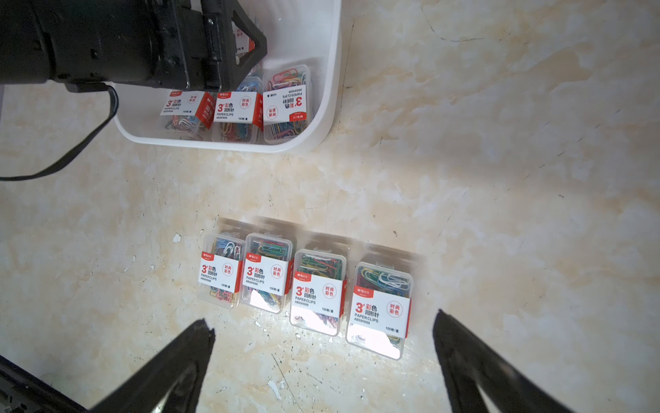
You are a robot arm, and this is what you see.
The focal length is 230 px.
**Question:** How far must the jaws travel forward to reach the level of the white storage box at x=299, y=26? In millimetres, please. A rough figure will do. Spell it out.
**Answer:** two hundred fifty-one millimetres

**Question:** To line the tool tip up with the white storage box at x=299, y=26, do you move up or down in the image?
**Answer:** up

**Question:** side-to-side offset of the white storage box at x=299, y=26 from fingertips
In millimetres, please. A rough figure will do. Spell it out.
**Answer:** left thirty millimetres

